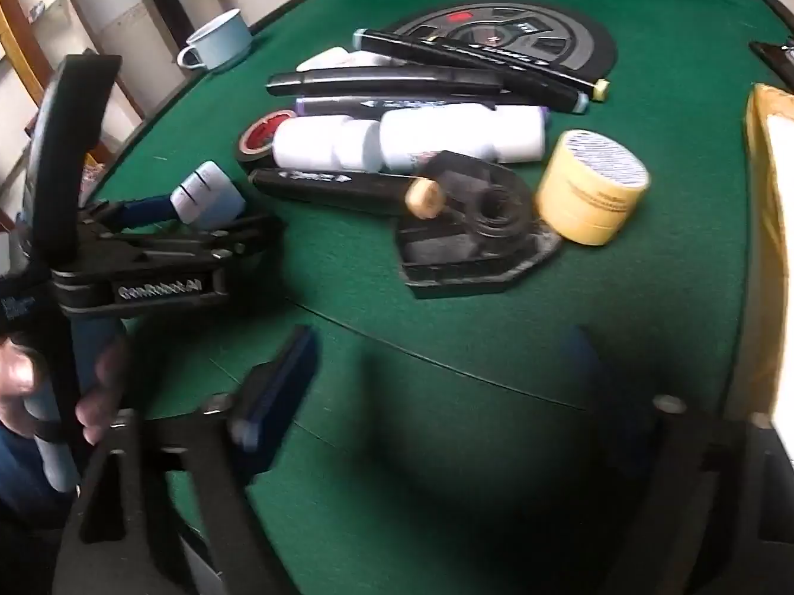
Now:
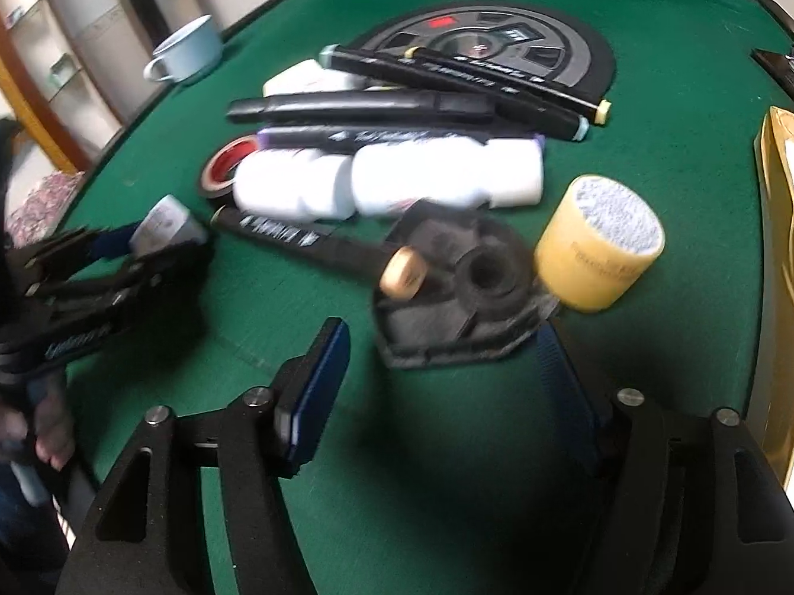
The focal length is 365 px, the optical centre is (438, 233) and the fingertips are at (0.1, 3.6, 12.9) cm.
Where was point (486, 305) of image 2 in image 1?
[492, 234]
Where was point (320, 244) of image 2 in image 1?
[352, 182]
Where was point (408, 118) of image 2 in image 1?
[428, 90]
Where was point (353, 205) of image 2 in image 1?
[381, 160]
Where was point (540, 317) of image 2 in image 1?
[539, 249]
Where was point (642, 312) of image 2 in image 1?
[634, 251]
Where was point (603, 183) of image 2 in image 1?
[593, 136]
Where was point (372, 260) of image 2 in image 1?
[397, 186]
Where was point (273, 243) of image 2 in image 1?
[310, 187]
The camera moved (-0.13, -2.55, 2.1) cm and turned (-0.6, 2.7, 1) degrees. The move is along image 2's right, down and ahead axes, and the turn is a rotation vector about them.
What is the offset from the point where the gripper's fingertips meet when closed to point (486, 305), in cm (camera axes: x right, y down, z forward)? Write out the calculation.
Same point in image 1: (492, 234)
Lens distortion: small
Corrected for the turn = (492, 234) rotated by (0.6, -2.7, -1) degrees = (475, 229)
Disparity in y = 229 − 305 = -76 px
Pixels from centre = 229 − 233 = -4 px
Depth = (focal length × move down − pixels from centre × move ahead) / disparity = (365 × (-2.55) − (-4) × 2.1) / (-76) = (-930.75 − (-8.4)) / (-76) = -922.35 / (-76) = 12.1 cm
Right of the camera = (x − centre x) × depth / focal length = (486 − 438) × 12.1 / 365 = 1.6 cm
Down from the camera = (y − centre y) × depth / focal length = (305 − 233) × 12.1 / 365 = 2.4 cm
Offset = (right, down, depth) − fingertips = (1.6, 2.4, 12.1) − (0.1, 3.6, 12.9) = (1.5, -1.2, -0.8) cm
Is that point where the fingertips would close? maybe
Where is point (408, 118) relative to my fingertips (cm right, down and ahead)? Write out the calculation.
Same point in image 1: (428, 90)
Lens distortion: too large to triangulate
Depth ≈ 16.3 cm
Right of the camera ≈ -1.4 cm
Down from the camera ≈ -5.3 cm
Offset = (right, down, depth) − fingertips = (-1.4, -5.3, 16.3) − (0.1, 3.6, 12.9) = (-1.5, -8.9, 3.4) cm
Is that point where the fingertips would close? no
